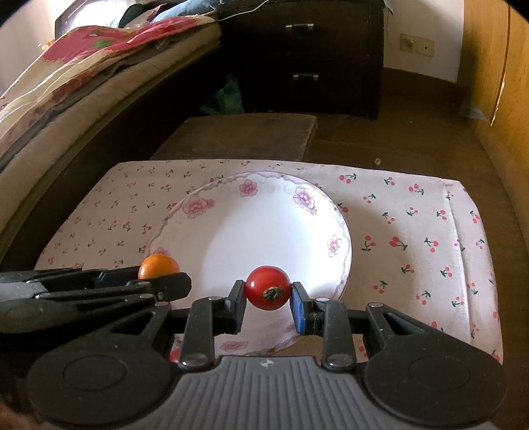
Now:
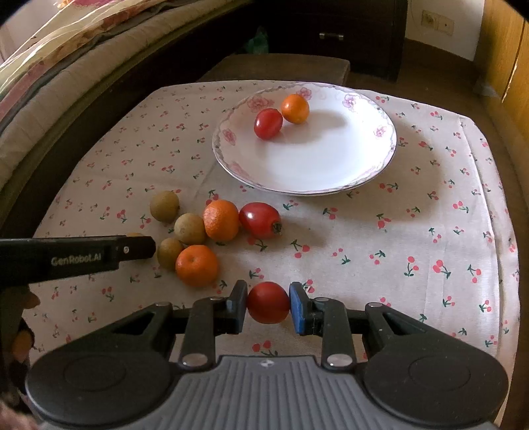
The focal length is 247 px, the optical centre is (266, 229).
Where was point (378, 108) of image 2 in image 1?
[333, 208]
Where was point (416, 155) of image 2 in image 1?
[384, 262]
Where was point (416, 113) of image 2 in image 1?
[390, 192]
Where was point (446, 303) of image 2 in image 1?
out of view
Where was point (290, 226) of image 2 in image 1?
hidden
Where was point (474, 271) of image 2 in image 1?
hidden
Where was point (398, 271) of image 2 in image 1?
hidden
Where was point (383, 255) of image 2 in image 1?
hidden
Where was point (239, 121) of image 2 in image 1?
[174, 234]
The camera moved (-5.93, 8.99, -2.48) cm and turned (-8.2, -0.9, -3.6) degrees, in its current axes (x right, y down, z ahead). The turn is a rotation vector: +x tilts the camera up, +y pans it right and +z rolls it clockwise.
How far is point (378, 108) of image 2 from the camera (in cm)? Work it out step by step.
Match in image 1: (333, 208)
Lens distortion: too large to triangulate
Estimated depth ≈ 22.9 cm
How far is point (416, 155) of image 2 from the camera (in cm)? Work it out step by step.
Match in image 1: (384, 262)
Lens distortion: too large to triangulate
Estimated depth ≈ 23.1 cm
